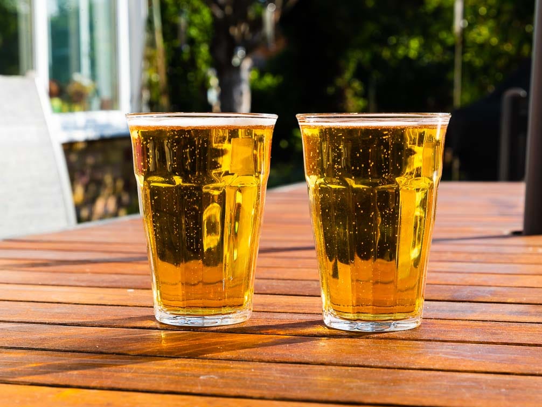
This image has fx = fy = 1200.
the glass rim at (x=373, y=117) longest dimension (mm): 88
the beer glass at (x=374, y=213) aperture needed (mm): 72
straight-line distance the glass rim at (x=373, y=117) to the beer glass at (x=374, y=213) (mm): 56
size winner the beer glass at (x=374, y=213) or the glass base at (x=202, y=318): beer glass
